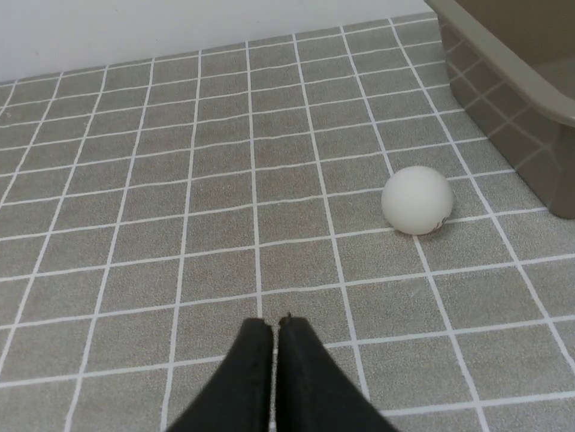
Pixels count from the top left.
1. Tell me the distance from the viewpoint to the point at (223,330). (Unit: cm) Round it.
29
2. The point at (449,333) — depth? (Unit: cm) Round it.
28
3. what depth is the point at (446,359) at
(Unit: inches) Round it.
10
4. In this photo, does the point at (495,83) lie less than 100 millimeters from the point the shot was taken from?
nope
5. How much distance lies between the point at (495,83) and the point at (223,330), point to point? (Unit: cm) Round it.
22
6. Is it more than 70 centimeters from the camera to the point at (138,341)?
nope
